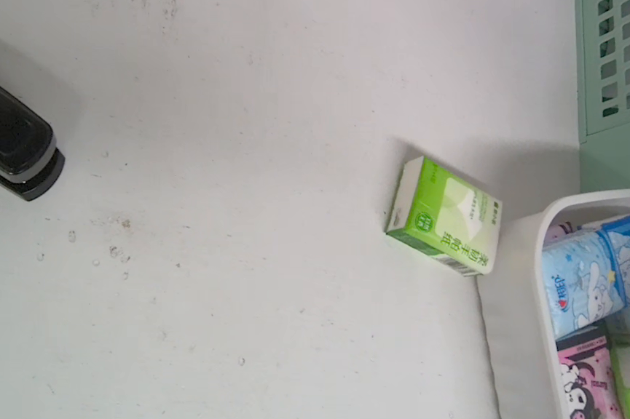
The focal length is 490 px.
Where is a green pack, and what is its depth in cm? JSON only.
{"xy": [444, 217], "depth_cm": 32.6}
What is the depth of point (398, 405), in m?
0.317
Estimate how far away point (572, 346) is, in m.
0.313
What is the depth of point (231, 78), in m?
0.313
